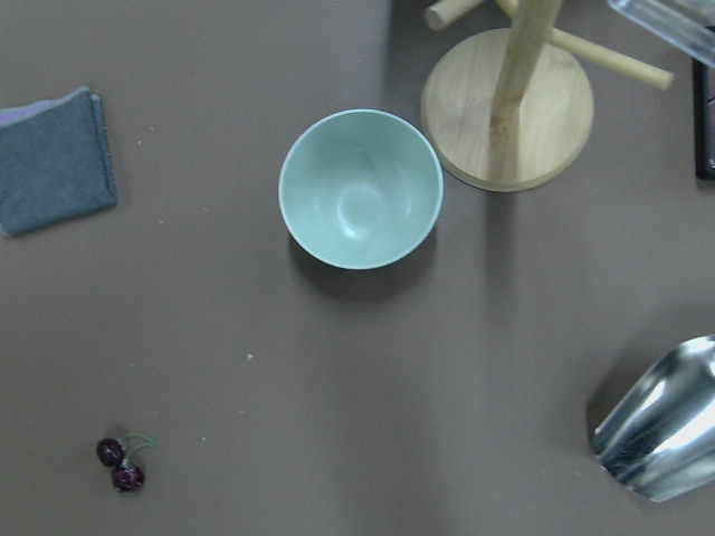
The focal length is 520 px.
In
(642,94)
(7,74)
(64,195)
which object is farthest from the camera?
(7,74)

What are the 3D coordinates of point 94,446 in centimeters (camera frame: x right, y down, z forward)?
(-24.6, 16.7, 48.0)

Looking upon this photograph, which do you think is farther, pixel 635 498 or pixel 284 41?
pixel 284 41

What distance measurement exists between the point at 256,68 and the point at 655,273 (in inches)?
16.17

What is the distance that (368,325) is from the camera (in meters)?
0.462

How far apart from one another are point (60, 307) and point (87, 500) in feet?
0.599

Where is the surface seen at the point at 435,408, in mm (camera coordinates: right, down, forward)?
(66, 122, 445)

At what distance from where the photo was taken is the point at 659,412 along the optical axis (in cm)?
40.2

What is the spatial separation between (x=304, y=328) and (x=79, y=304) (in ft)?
0.735

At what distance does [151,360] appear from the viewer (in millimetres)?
483

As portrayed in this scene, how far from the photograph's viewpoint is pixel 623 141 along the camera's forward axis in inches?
17.90

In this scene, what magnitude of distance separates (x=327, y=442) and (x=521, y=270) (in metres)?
0.226

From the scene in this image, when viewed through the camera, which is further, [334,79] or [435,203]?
[334,79]

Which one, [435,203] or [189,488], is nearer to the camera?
[435,203]

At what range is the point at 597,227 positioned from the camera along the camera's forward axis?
1.469 feet

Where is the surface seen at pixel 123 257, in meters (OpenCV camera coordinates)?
(-0.228, -0.009, 0.500)

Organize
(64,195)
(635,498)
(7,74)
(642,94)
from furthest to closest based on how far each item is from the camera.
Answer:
(7,74)
(64,195)
(642,94)
(635,498)

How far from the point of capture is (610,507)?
1.368 feet

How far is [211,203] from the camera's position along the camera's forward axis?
49.6cm

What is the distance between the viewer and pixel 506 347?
44.4 centimetres

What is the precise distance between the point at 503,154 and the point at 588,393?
0.709 feet

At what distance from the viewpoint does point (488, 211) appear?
46.2 centimetres

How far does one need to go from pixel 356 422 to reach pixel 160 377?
0.616ft
